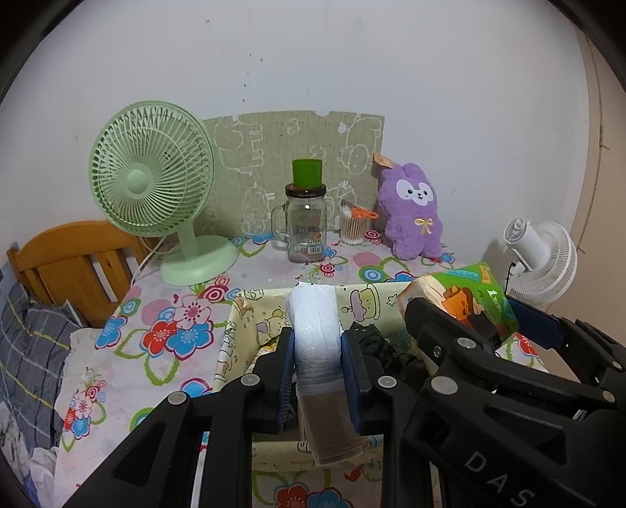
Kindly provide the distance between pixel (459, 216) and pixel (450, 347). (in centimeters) 67.3 cm
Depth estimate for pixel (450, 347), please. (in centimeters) 7.1 cm
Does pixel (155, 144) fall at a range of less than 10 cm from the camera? nope
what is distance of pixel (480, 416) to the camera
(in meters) 0.039 m
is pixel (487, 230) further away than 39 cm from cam yep
